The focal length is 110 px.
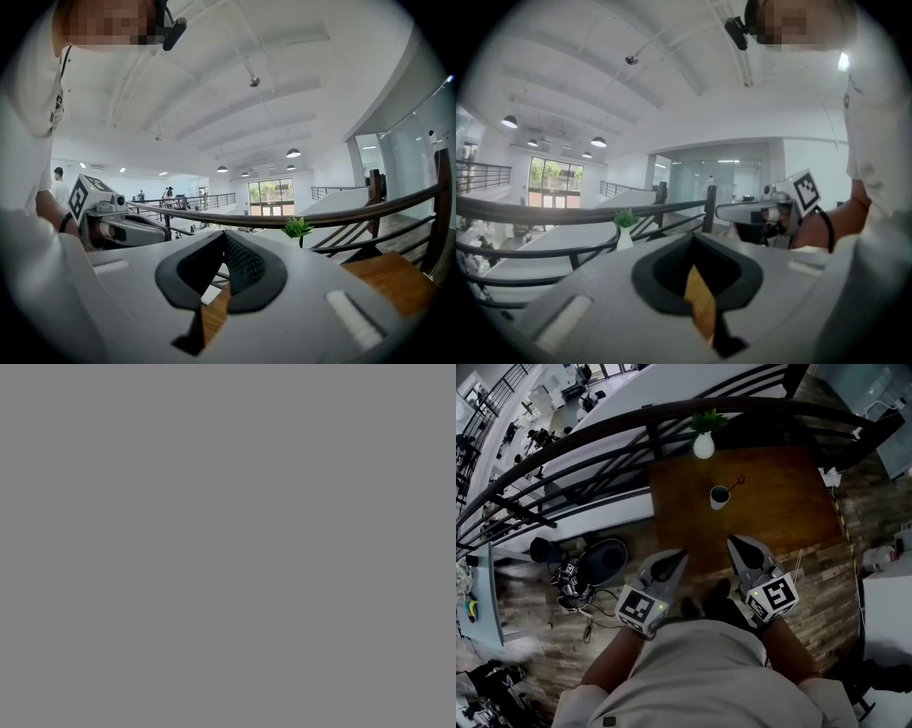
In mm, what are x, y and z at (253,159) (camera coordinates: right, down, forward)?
(1668, -1135, 6129)

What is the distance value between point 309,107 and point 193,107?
398.8 cm

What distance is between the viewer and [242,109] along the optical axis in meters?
3.106

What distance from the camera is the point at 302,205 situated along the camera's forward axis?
220.14 inches

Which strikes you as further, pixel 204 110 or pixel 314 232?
pixel 204 110

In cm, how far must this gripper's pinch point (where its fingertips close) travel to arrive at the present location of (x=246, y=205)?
656.2

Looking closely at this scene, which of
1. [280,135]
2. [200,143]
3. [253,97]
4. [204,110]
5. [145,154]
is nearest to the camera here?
[253,97]

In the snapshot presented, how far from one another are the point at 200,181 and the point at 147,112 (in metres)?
3.980

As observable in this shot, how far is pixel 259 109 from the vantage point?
3187mm

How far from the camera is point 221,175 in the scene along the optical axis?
616.8 centimetres

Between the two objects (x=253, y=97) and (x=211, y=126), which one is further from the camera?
(x=211, y=126)

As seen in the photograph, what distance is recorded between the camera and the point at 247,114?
343.2cm

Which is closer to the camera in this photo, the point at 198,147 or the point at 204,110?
the point at 204,110

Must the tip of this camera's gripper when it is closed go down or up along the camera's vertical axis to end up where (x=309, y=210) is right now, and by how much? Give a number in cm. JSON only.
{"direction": "down", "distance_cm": 54.3}

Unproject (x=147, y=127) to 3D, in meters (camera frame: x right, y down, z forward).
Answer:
(-2.941, -1.953, 3.343)

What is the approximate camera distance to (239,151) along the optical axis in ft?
19.219

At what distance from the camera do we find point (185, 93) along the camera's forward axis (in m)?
2.289

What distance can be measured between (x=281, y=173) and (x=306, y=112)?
3627 mm

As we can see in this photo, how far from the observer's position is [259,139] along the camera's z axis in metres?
4.963

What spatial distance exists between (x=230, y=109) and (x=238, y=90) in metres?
0.775

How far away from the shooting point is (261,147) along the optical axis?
5.387 m

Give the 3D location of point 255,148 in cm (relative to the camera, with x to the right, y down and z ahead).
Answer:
(160.3, -165.0, 553.6)

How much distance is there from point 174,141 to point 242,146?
3424 millimetres

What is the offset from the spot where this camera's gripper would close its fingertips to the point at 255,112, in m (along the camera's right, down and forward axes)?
(1.060, -2.388, 3.262)

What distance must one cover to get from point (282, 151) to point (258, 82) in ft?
16.257

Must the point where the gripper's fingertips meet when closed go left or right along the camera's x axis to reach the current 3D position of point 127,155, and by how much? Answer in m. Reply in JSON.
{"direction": "left", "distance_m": 4.048}

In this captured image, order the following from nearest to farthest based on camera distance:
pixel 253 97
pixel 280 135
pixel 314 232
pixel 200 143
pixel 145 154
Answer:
1. pixel 314 232
2. pixel 253 97
3. pixel 145 154
4. pixel 280 135
5. pixel 200 143
